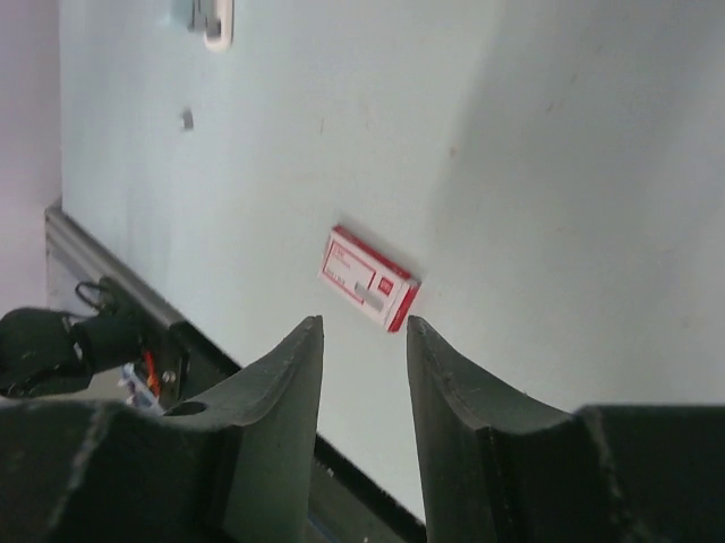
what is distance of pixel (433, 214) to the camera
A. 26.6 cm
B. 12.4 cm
A. 26.6 cm
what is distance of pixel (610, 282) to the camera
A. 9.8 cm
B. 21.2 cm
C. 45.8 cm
B. 21.2 cm
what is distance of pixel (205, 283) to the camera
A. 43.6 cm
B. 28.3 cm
A. 43.6 cm
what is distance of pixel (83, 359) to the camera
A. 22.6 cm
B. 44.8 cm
B. 44.8 cm
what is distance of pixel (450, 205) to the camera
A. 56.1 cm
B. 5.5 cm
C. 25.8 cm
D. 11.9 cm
C. 25.8 cm
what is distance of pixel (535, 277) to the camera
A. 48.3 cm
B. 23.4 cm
B. 23.4 cm
